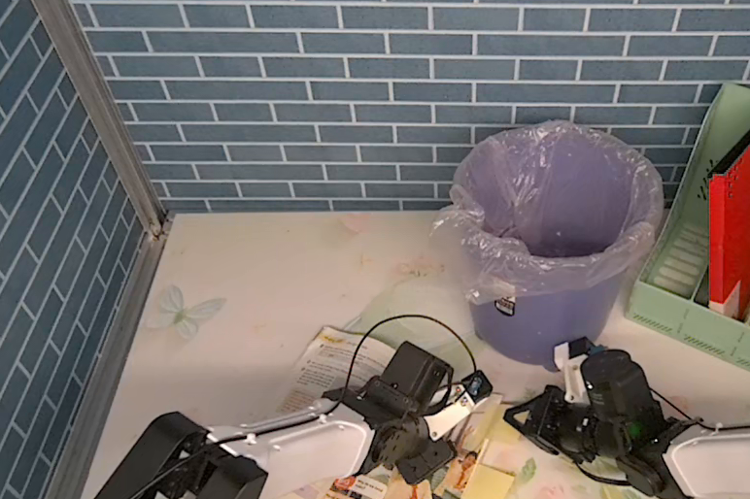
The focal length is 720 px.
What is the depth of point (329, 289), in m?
1.125
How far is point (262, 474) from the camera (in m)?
0.490
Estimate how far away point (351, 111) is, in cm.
111.0
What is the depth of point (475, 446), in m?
0.943
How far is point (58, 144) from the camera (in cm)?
98.8
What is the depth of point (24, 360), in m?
0.908
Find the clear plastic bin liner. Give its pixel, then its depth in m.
(537, 204), 1.023 m
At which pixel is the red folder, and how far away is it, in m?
(747, 190), 0.904 m
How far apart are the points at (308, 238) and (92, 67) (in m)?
0.400
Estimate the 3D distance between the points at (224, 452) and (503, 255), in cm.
40.0
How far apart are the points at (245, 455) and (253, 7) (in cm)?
69.3
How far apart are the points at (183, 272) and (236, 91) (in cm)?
30.6
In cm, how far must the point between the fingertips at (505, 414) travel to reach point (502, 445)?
4.0
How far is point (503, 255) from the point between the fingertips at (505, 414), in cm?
23.7
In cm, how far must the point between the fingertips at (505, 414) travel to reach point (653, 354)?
26.6
